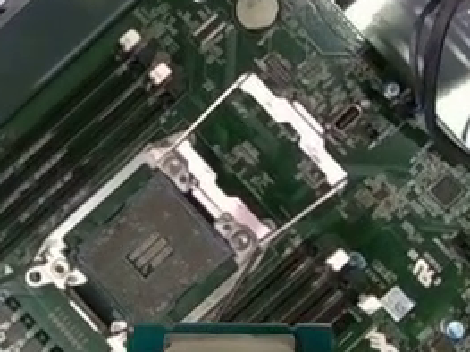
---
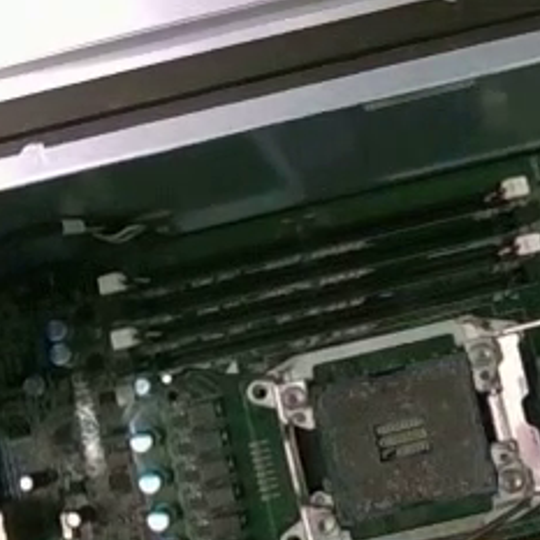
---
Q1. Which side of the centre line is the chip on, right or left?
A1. right

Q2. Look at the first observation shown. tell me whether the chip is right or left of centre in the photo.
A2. left

